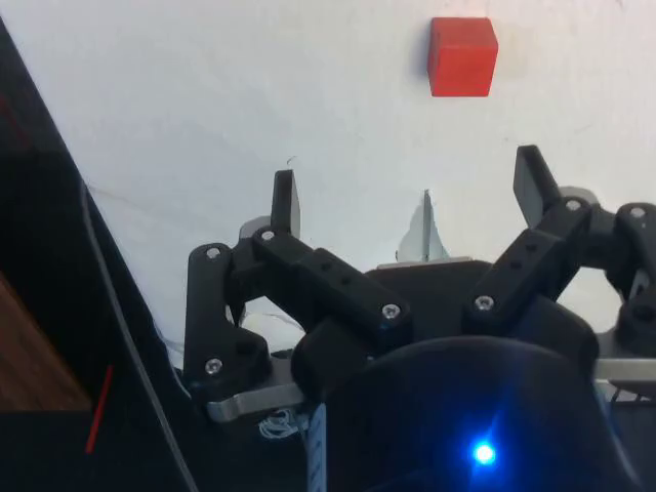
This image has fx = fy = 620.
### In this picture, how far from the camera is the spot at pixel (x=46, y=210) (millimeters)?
1219 millimeters

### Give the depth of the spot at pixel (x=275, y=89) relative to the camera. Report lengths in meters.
0.60 meters

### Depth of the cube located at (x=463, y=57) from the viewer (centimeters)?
52 centimeters

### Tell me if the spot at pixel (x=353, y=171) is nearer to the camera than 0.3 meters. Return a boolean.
false

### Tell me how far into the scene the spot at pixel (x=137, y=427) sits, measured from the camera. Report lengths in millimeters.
1124 millimeters

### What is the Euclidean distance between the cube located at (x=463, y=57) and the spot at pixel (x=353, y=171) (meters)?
0.19 meters

